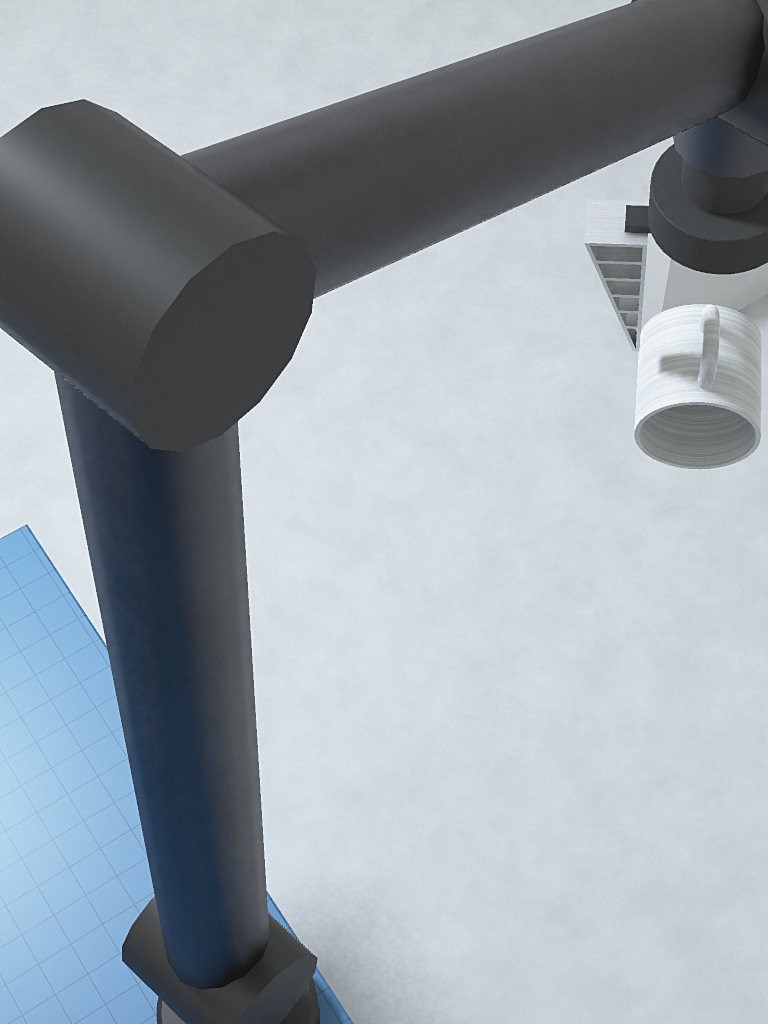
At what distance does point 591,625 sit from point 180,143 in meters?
0.99

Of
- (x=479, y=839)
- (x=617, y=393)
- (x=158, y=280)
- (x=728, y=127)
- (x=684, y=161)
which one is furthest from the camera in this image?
(x=617, y=393)

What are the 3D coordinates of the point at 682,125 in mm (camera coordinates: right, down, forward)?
(135, -174, 749)

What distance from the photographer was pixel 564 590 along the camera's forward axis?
2.02m

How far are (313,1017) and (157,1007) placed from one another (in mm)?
105

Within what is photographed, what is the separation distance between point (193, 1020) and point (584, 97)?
0.60 metres

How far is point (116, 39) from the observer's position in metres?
2.58

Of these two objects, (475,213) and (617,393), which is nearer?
(475,213)

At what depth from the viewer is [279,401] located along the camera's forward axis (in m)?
2.19

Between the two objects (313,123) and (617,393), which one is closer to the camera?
(313,123)

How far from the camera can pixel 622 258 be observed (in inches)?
37.87

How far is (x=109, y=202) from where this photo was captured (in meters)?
0.51

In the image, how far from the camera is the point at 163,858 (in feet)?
2.77

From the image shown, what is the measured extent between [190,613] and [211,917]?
0.29 m

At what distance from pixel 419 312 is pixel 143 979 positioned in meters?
1.38

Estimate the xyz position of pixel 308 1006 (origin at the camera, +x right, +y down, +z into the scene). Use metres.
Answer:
(-0.050, 0.327, 1.099)

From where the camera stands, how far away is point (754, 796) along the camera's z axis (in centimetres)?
186.7

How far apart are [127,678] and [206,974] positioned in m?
0.32

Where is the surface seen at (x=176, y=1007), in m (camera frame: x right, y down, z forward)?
(-0.124, 0.297, 0.996)

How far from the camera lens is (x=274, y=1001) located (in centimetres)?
100.1

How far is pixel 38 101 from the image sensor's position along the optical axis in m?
2.51

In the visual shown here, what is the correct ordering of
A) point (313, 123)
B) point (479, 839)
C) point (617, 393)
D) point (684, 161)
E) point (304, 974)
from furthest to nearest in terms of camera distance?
1. point (617, 393)
2. point (479, 839)
3. point (304, 974)
4. point (684, 161)
5. point (313, 123)
